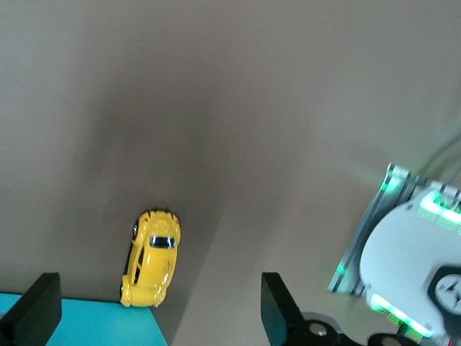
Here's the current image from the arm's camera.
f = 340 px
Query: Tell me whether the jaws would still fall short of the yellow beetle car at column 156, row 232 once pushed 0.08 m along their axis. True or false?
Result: True
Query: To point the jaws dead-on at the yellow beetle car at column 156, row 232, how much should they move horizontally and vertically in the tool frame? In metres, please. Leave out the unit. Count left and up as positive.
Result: (+0.016, -0.032)
